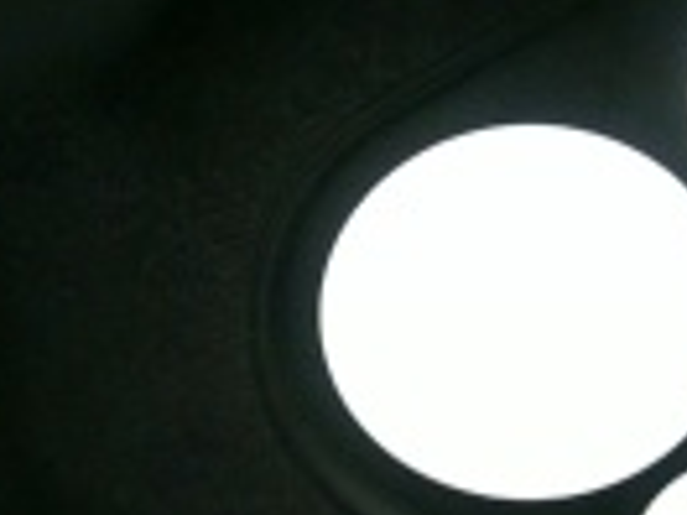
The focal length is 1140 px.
### i need the depth for pixel 59,189
(in inches)
Roughly 2.8 in.

### If I'm looking through this camera, how far away is pixel 96,507 in inches?
Roughly 2.9 in.

### What's the distance from my viewpoint to pixel 189,382 in inches?
Roughly 2.9 in.

